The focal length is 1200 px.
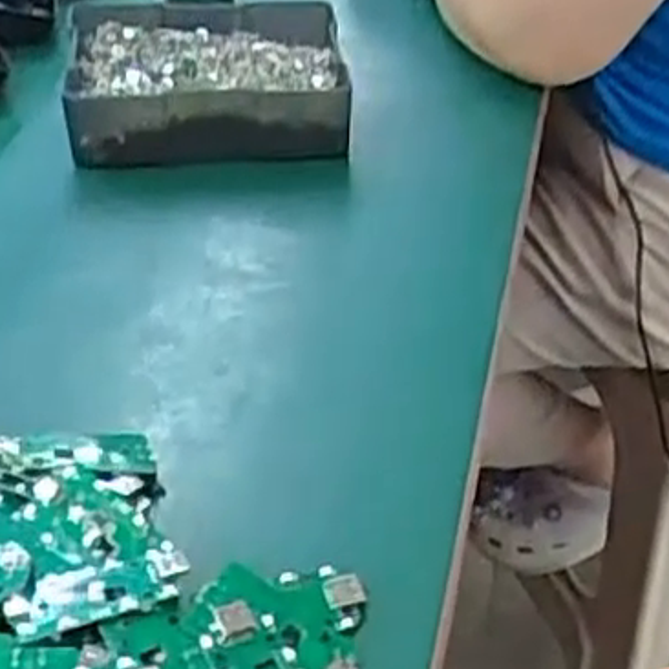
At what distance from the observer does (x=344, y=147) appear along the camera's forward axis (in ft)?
2.267

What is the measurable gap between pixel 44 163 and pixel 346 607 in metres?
0.373

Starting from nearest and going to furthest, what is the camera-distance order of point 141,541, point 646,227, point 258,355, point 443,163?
1. point 141,541
2. point 258,355
3. point 443,163
4. point 646,227

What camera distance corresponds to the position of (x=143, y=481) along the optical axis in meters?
0.498

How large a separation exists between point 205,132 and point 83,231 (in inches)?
3.48

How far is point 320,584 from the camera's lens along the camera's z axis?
461mm

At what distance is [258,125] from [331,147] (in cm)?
4.3

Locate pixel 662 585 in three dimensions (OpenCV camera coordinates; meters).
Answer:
(0.284, 0.218, 1.019)

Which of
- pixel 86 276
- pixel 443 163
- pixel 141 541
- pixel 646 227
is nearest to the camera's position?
pixel 141 541

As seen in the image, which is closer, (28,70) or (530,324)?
(28,70)

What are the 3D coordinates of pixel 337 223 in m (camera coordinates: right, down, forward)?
(0.002, -0.063, 0.682)

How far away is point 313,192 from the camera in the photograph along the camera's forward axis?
0.696m

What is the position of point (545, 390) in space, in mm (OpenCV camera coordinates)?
(182, 48, 1022)

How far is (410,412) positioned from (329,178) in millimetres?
144

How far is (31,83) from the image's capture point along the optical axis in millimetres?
792

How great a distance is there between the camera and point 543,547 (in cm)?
116.7

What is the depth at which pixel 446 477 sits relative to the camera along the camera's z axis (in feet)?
2.374

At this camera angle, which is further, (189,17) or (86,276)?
(189,17)

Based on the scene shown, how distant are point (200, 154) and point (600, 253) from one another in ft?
1.091

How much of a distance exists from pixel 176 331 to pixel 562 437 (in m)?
0.567

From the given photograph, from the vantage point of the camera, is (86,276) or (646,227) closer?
(86,276)

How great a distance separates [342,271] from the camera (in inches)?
26.48

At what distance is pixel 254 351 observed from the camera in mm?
570
